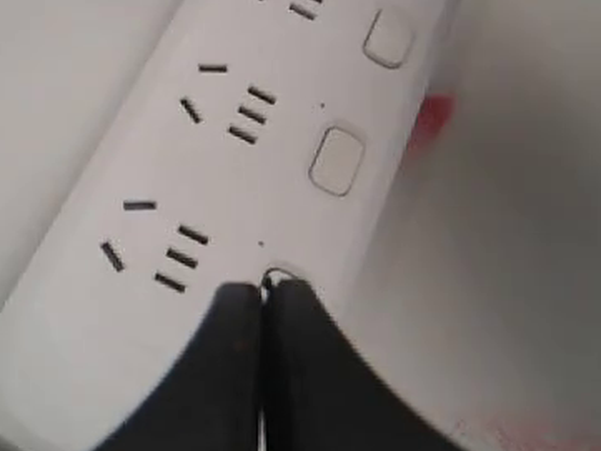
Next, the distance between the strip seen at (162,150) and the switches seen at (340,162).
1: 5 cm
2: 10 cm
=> 1
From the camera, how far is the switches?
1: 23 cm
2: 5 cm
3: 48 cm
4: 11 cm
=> 1
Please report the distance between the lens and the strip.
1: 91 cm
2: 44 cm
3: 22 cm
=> 3
